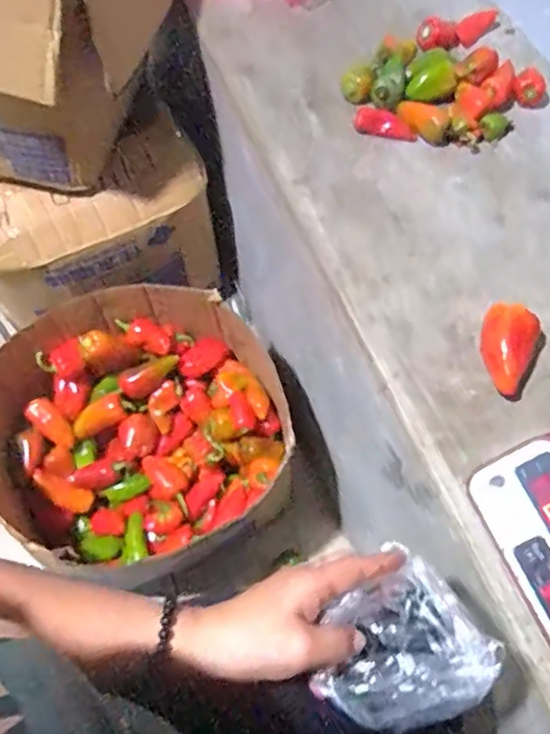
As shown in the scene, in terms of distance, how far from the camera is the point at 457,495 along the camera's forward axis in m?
0.534

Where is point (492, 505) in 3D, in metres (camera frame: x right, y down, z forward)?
(0.185, 0.117, 0.515)

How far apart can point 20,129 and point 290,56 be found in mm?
362

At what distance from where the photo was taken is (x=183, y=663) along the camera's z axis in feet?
1.255

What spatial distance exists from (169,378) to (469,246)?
47.9 centimetres

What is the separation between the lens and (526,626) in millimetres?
493

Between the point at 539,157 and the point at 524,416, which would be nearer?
the point at 524,416

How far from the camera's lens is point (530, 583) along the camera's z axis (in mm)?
492

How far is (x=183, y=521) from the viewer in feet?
2.901

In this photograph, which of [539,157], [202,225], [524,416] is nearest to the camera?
[524,416]

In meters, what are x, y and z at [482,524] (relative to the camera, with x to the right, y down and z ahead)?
(0.177, 0.134, 0.519)

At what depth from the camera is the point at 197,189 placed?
0.902 meters

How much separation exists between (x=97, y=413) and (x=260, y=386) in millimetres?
237

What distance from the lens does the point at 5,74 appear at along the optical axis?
673 millimetres

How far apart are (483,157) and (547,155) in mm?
84

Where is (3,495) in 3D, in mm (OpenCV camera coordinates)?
(-376, 178, 889)

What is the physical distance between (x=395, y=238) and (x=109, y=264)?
448mm

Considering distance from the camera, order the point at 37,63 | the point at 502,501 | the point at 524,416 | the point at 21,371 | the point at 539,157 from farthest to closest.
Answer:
the point at 21,371, the point at 539,157, the point at 37,63, the point at 524,416, the point at 502,501

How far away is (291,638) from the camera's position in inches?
15.03

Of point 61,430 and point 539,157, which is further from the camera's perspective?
point 61,430

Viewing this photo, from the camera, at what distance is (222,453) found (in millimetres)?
911

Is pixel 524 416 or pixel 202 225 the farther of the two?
pixel 202 225

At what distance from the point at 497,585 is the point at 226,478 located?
0.475 m
